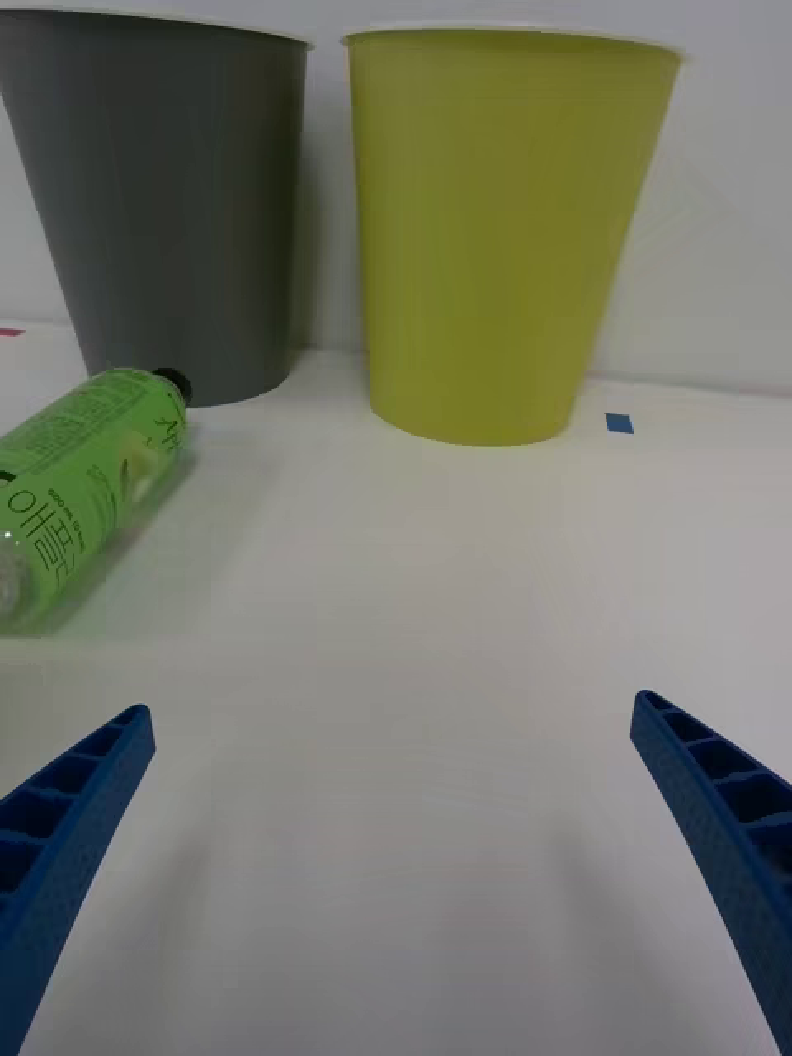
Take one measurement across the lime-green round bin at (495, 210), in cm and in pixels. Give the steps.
Actual size ≈ 22.9 cm
Edges: (513, 30), (513, 443)
Size in pixels = 443 - 30 = 413 px
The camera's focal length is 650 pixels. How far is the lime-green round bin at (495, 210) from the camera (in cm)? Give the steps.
Depth = focal length × actual size / size in pixels = 650 × 22.9 / 413 = 36.0 cm
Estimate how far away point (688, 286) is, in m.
0.53
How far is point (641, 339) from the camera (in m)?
0.56
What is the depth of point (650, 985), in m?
0.17
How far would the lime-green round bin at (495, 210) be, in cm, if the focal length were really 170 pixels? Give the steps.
Depth = focal length × actual size / size in pixels = 170 × 22.9 / 413 = 9.4 cm
